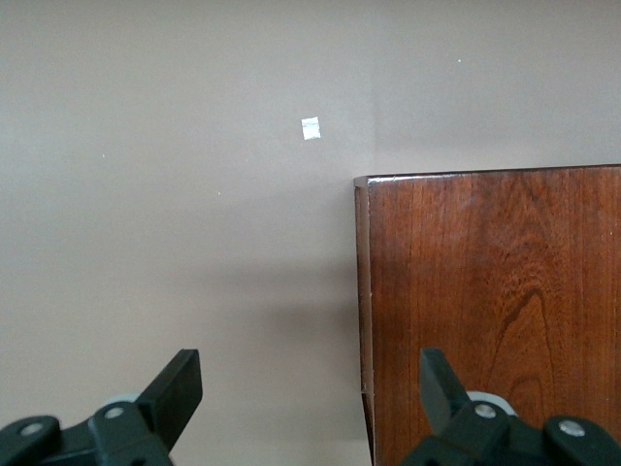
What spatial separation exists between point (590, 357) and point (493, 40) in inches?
16.65

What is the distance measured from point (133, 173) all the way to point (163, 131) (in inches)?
3.06

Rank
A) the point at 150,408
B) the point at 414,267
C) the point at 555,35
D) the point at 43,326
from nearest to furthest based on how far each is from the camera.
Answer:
the point at 150,408, the point at 414,267, the point at 555,35, the point at 43,326

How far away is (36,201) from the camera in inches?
22.40

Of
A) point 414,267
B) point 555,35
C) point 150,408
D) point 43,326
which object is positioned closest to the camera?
point 150,408

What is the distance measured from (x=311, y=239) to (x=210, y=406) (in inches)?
12.51

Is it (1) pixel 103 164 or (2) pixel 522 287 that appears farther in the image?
(1) pixel 103 164

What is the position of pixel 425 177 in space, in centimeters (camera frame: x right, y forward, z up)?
(10.3, 34.4, 5.5)

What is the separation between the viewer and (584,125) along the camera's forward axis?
0.531m

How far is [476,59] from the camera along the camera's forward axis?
524 millimetres

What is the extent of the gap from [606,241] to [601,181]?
0.057 metres

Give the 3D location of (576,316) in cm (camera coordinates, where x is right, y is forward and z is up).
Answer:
(25.4, 36.0, -7.6)

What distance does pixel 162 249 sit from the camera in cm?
57.3

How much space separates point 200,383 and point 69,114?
21.91 inches

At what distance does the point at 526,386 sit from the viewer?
1.217ft

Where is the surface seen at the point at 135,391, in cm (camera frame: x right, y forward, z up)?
(-28.8, 60.2, -24.9)

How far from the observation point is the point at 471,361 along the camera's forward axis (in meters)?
0.368

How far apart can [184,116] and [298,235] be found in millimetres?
241

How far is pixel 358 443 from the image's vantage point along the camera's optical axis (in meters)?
0.603

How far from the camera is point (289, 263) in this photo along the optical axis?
57.0 cm

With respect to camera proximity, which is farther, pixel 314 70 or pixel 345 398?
pixel 345 398

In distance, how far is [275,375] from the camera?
0.592m

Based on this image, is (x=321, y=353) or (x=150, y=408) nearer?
(x=150, y=408)
